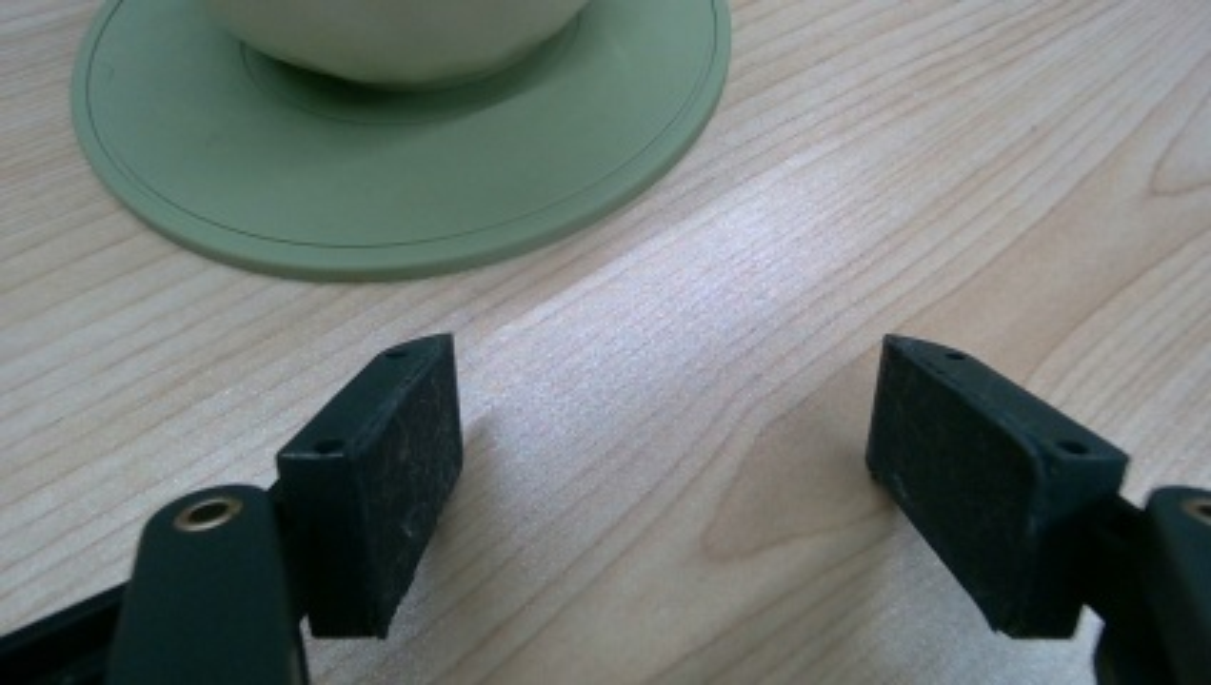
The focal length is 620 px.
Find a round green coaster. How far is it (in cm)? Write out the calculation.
Pixel: (312, 178)
Opposite edges: (81, 139), (695, 139)
Apparent size = 695 - 81 = 614 px
Physical size ≈ 13.5 cm
Distance = focal length * physical size / apparent size = 620 * 13.5 / 614 = 13.6 cm
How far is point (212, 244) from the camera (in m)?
0.122
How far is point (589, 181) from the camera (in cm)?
13.0
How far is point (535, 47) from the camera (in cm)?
14.9
